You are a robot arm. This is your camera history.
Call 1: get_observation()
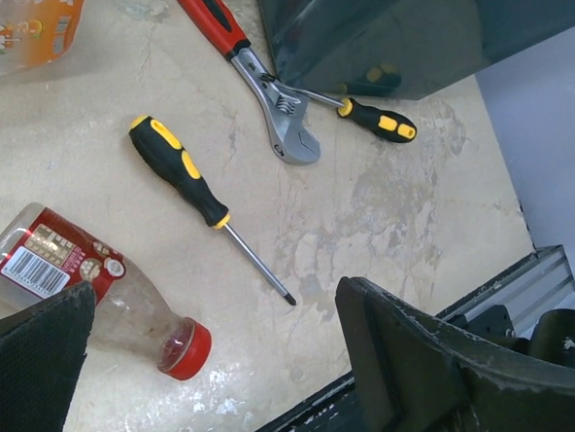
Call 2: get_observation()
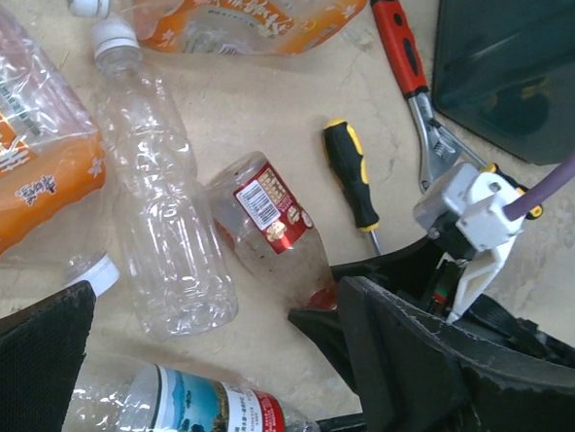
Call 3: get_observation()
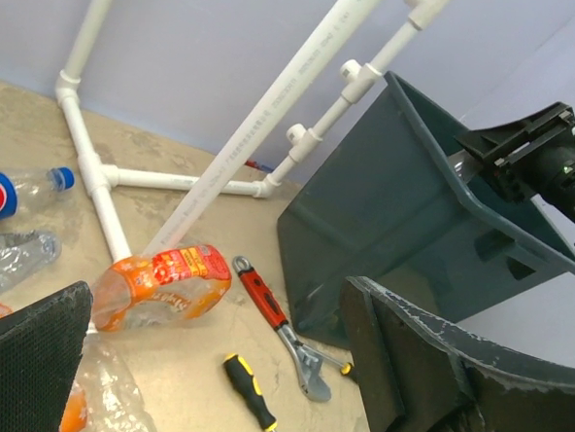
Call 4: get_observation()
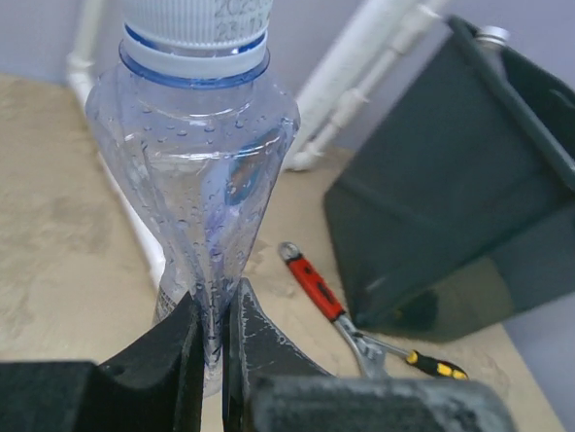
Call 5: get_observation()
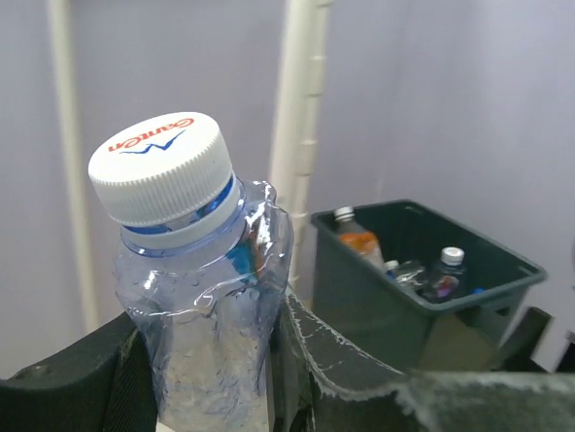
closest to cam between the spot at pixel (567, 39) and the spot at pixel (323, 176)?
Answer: the spot at pixel (567, 39)
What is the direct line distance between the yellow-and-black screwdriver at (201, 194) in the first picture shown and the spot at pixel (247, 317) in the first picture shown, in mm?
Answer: roughly 109 millimetres
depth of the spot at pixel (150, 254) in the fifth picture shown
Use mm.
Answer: roughly 90 millimetres
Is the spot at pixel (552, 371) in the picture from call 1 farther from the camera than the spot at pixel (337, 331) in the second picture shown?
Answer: nope
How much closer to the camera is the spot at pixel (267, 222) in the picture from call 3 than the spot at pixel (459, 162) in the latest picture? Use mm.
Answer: 189 millimetres
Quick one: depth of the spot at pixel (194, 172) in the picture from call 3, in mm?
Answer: roughly 777 millimetres
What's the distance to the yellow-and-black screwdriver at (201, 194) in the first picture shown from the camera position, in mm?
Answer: roughly 318 millimetres
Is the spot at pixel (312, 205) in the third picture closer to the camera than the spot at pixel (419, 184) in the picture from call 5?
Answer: yep
